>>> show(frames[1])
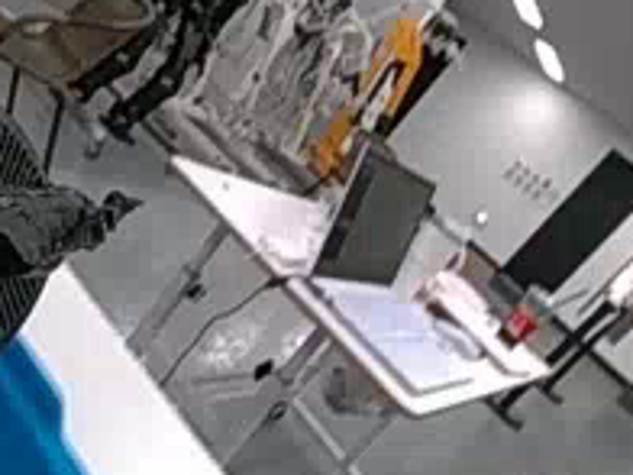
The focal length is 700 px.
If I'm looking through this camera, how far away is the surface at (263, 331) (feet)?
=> 9.3
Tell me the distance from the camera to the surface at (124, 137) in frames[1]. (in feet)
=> 11.6
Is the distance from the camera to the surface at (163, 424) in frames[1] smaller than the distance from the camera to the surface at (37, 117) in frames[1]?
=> yes
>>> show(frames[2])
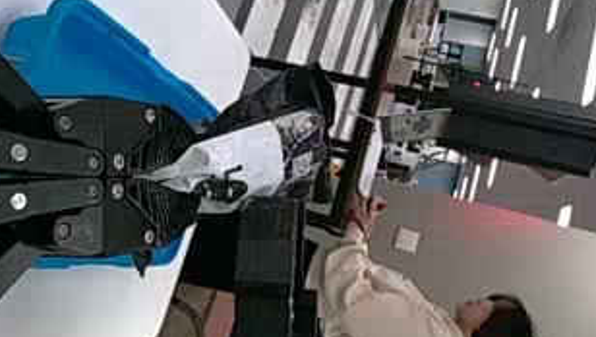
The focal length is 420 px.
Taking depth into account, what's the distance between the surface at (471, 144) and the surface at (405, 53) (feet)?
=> 1.7
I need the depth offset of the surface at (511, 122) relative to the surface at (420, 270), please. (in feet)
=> -1.7
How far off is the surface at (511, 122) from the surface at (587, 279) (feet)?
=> 3.3
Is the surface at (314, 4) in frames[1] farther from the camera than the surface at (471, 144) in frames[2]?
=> yes
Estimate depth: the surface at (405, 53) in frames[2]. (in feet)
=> 5.3
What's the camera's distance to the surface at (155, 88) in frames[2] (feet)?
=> 1.8
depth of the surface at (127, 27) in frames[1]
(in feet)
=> 6.7
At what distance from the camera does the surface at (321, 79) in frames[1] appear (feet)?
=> 17.2
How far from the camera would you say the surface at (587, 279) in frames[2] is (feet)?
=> 6.6
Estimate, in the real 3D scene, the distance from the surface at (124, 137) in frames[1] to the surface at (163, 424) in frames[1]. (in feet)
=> 10.8
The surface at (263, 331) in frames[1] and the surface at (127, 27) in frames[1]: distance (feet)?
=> 4.3
